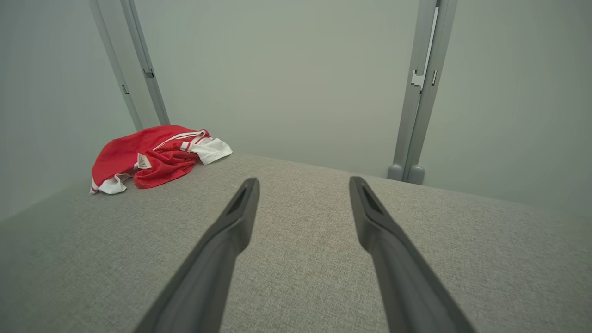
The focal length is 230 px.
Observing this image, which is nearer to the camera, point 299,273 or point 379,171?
point 299,273

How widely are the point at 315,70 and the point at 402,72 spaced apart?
0.704 ft

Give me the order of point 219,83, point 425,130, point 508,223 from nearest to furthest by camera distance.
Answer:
point 508,223 < point 425,130 < point 219,83

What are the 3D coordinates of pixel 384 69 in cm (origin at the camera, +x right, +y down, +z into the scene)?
(20.9, -27.4, 54.5)

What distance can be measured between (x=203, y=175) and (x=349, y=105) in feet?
1.410

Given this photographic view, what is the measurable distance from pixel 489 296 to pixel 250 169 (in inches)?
13.41

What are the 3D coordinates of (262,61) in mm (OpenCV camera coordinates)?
(-99, -348, 647)

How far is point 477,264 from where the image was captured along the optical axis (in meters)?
0.210

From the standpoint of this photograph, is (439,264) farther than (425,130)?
No

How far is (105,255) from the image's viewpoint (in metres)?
0.243

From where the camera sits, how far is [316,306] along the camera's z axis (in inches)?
7.16

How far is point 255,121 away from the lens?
2.477 ft

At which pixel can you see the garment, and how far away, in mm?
(148, 157), 361 mm

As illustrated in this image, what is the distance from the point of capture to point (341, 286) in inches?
7.68

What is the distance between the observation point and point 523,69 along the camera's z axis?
1.465 feet

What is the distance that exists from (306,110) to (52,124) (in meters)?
0.698

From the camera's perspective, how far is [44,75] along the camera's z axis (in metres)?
0.559

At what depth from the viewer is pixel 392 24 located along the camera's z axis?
49.6 cm
